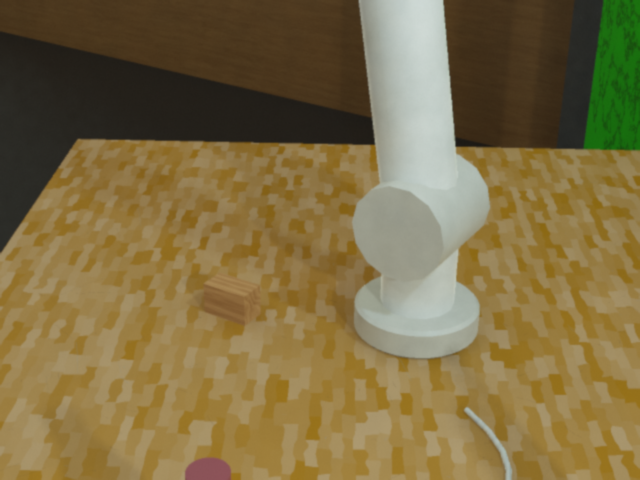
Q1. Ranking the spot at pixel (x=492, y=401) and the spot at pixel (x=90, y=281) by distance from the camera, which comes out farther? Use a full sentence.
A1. Looking at the spot at pixel (x=492, y=401) and the spot at pixel (x=90, y=281), the one further back is the spot at pixel (x=90, y=281).

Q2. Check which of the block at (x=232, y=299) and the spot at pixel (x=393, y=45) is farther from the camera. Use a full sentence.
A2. Out of the block at (x=232, y=299) and the spot at pixel (x=393, y=45), the one further from the camera is the block at (x=232, y=299).

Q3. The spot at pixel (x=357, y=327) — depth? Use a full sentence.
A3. The distance from the camera to the spot at pixel (x=357, y=327) is 1.131 m.

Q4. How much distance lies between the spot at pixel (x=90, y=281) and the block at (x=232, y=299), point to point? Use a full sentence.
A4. Between the spot at pixel (x=90, y=281) and the block at (x=232, y=299), the distance is 0.205 m.

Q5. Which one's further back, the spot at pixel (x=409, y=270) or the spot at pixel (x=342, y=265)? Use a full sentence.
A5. In terms of distance to the camera, between the spot at pixel (x=409, y=270) and the spot at pixel (x=342, y=265) the larger belongs to the spot at pixel (x=342, y=265).

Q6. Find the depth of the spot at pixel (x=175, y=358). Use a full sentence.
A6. Measured from the camera, the spot at pixel (x=175, y=358) is 1.092 m away.

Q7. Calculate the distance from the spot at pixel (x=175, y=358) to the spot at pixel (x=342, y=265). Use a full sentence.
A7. The spot at pixel (x=175, y=358) and the spot at pixel (x=342, y=265) sit about 0.281 m from each other.

